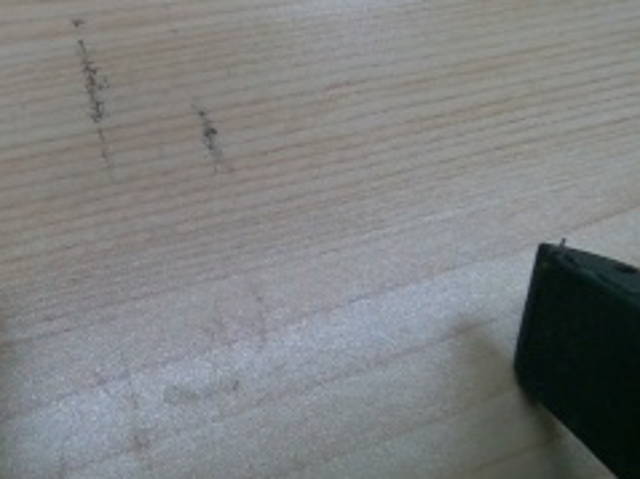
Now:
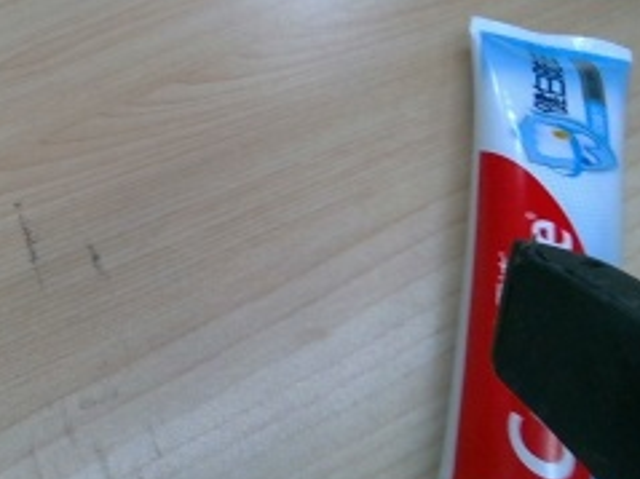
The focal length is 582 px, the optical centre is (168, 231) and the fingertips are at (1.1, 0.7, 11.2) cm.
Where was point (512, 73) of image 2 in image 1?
out of view
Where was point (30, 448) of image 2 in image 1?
[61, 463]
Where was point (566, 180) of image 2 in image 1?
out of view
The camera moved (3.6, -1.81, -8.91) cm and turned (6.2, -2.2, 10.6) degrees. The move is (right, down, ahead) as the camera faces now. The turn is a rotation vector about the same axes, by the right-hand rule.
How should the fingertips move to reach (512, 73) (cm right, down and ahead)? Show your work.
In image 1: out of view, so can't triangulate
Depth: about 20.1 cm
Right of the camera = (x - centre x) * depth / focal length = (512 - 168) * 20.1 / 582 = 11.9 cm
Down from the camera = (y - centre y) * depth / focal length = (73 - 231) * 20.1 / 582 = -5.5 cm
From the fingertips = (right, down, depth) - fingertips = (11.9, -5.5, 20.1) - (1.1, 0.7, 11.2) = (10.8, -6.2, 8.9) cm
Between the fingers? no
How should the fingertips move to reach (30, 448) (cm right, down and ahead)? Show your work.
In image 1: (61, 463)
Lens distortion: small
Corrected for the turn = (61, 463) rotated by (-6.2, 2.2, -10.6) degrees = (131, 553)
Shift in y = 553 - 448 = 105 px
Pixels from centre = 553 - 231 = 322 px
Depth = (focal length * move down - pixels from centre * move ahead) / shift = (582 * (-1.81) - 322 * (-8.91)) / 105 = (-1053.42 - (-2869.02)) / 105 = 1815.6 / 105 = 17.3 cm
Right of the camera = (x - centre x) * depth / focal length = (30 - 168) * 17.3 / 582 = -4.1 cm
Down from the camera = (y - centre y) * depth / focal length = (448 - 231) * 17.3 / 582 = 6.5 cm
From the fingertips = (right, down, depth) - fingertips = (-4.1, 6.5, 17.3) - (1.1, 0.7, 11.2) = (-5.2, 5.8, 6.1) cm
Between the fingers? no
